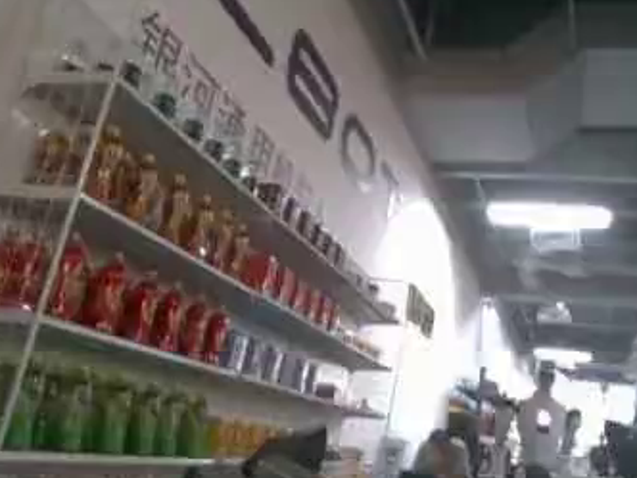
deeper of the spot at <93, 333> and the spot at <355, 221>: the spot at <355, 221>
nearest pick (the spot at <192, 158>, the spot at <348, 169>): the spot at <192, 158>
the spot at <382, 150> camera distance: 4.84 m
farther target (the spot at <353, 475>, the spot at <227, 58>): the spot at <353, 475>
